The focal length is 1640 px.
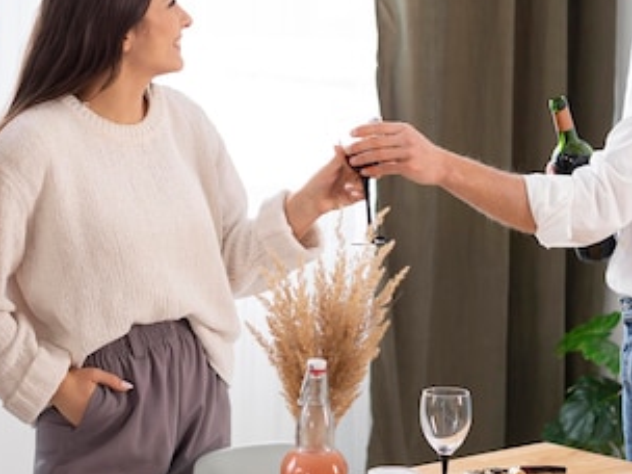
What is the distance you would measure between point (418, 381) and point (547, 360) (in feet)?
1.75

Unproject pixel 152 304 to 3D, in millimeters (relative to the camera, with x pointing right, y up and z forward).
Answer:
(-279, -116, 2809)

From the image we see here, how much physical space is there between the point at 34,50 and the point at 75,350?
0.53 meters

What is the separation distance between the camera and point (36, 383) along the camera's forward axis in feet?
8.87

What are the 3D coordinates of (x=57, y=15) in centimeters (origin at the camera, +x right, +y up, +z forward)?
(-45, 39, 285)

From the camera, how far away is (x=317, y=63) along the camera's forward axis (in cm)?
439

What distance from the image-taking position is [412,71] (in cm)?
450

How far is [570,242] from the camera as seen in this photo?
294 centimetres

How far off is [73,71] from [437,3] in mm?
1903

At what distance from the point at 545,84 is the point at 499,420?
99cm

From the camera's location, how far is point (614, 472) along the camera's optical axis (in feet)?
9.02

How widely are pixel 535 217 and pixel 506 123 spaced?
71.1 inches

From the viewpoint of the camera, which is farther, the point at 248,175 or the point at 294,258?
the point at 248,175

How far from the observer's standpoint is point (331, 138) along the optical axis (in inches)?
174

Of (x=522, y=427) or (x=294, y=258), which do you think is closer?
(x=294, y=258)

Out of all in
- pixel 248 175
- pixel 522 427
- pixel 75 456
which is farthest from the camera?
pixel 522 427

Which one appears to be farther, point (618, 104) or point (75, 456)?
point (618, 104)

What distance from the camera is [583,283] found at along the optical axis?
16.6 feet

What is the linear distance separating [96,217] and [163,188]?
0.15 m

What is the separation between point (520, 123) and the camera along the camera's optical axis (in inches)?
192

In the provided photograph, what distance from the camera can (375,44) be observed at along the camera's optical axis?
4.56 meters

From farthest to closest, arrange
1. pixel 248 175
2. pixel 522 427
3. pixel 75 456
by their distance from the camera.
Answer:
pixel 522 427
pixel 248 175
pixel 75 456

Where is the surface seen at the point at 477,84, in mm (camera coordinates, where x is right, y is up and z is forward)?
(457, 434, 4663)
